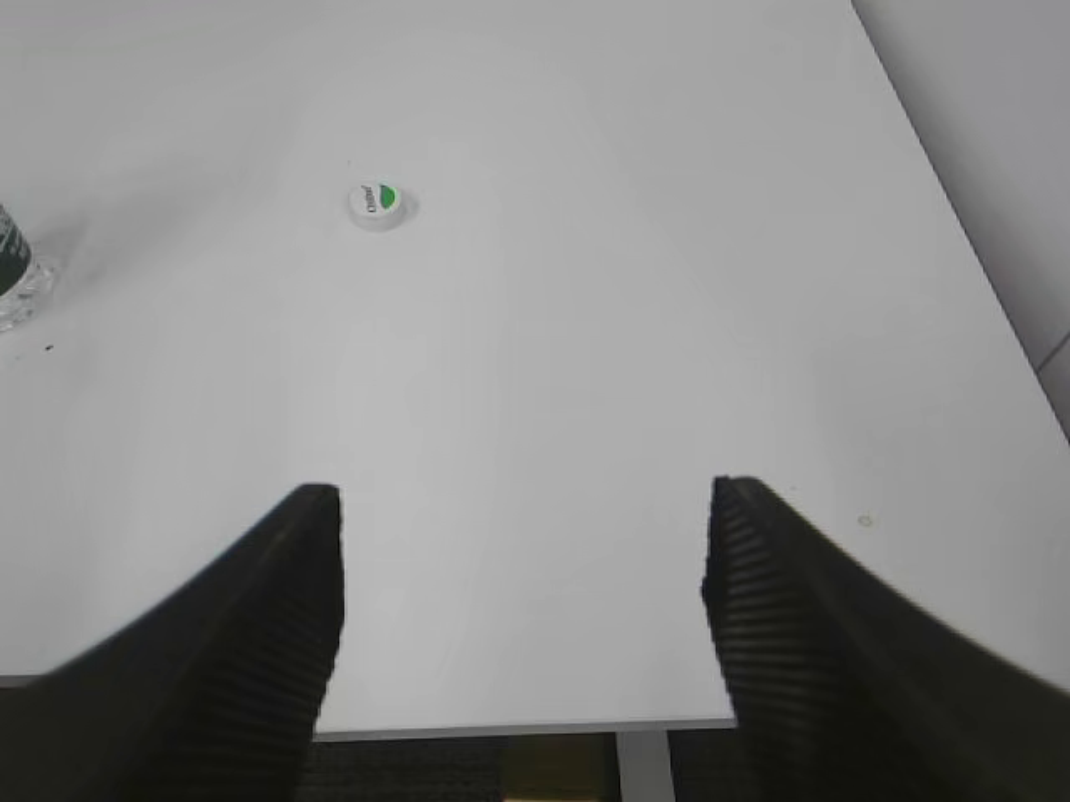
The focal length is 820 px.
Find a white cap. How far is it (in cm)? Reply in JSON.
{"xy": [377, 208], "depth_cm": 48.9}
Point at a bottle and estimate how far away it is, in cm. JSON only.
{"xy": [27, 276], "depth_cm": 42.8}
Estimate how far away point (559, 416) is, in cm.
41.5
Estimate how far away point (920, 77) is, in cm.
61.7
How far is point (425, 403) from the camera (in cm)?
41.4
